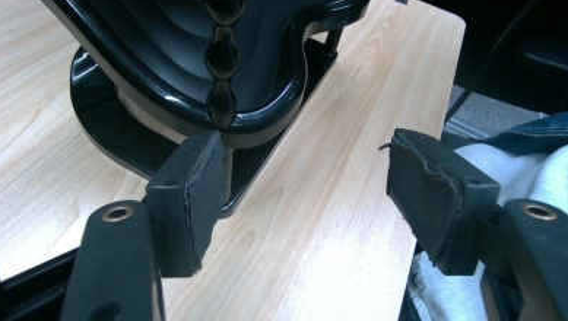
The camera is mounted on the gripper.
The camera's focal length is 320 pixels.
Need depth of the spot at (x=59, y=107) from the camera.
A. 29.5 cm B. 18.2 cm

A

What is the distance between the camera and the glossy black tray at pixel (x=177, y=70)?
A. 25.9 cm B. 17.9 cm C. 37.5 cm

B

How far apart are the spot at (x=351, y=155) and the glossy black tray at pixel (x=177, y=70) in real space, point to point?
A. 19.8 cm B. 13.6 cm C. 42.0 cm D. 28.8 cm

A

The spot at (x=3, y=200) is how far from the spot at (x=371, y=40)?
A. 23.7 cm B. 85.4 cm C. 45.0 cm

C

How far back is the spot at (x=333, y=107) relative to the spot at (x=278, y=194), as seen by the camera?
A. 7.8 cm B. 3.9 cm C. 15.6 cm D. 2.0 cm

A

Can you tell how far the spot at (x=54, y=247) is from the camera?
A. 22.4 cm B. 48.9 cm

A

